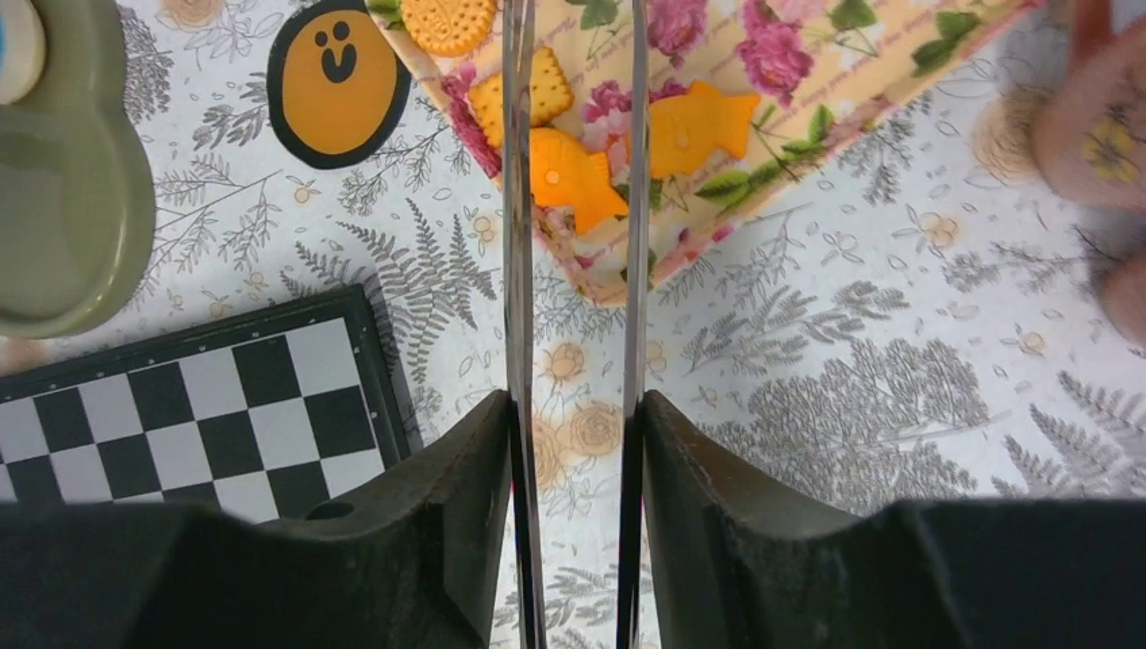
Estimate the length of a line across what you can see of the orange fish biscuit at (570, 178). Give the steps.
Real span ~ 5.1 cm
Edge pixels: (549, 127), (591, 229)
Apparent span = sqrt((591 - 549)**2 + (229 - 127)**2) = 110 px
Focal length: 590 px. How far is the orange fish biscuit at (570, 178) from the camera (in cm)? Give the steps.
Depth = focal length * real span / apparent span = 590 * 5.1 / 110 = 27.4 cm
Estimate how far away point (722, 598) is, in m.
0.06
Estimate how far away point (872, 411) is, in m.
0.28
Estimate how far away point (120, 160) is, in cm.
32.4
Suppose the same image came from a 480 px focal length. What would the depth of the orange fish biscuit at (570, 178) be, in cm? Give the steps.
Depth = focal length * real span / apparent span = 480 * 5.1 / 110 = 22.3 cm
